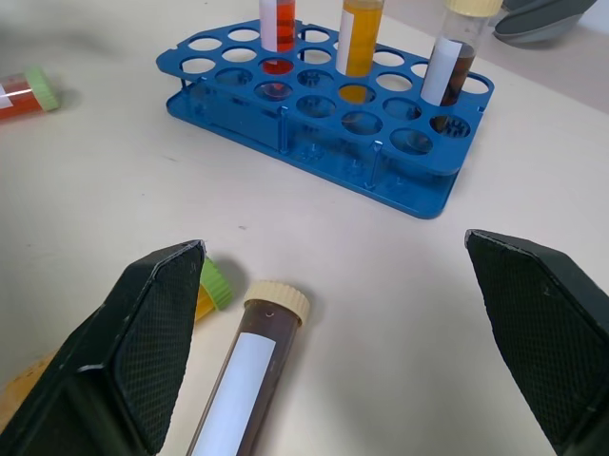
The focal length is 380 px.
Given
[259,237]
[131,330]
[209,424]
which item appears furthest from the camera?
[259,237]

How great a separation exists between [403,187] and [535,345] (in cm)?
20.3

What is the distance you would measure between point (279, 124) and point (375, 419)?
7.61 inches

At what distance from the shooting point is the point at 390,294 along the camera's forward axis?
220 mm

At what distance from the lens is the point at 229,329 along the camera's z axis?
20.2 cm

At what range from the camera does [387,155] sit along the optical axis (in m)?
0.240

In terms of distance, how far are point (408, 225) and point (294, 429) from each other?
0.148 metres

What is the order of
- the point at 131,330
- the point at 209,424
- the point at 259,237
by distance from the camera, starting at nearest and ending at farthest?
the point at 131,330 < the point at 209,424 < the point at 259,237

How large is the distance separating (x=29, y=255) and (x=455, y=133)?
289mm

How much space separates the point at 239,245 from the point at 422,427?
0.463ft

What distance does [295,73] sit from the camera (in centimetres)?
29.1

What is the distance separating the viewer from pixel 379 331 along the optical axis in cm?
20.5

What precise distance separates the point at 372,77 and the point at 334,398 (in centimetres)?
23.3

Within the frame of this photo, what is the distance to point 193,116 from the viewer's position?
0.312 m

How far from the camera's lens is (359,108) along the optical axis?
269 mm

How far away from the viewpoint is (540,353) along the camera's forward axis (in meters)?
0.071

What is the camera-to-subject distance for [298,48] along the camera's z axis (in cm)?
31.6

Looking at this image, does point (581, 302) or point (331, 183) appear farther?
point (331, 183)

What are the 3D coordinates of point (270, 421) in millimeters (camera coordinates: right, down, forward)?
(-13, 90, 174)

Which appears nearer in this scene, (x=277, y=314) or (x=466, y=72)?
(x=277, y=314)

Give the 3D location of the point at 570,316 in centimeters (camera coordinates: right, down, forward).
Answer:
(4.6, 1.5, 6.4)

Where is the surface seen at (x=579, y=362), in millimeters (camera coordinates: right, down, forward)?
(46, 22, 62)

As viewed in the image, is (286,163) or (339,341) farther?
(286,163)
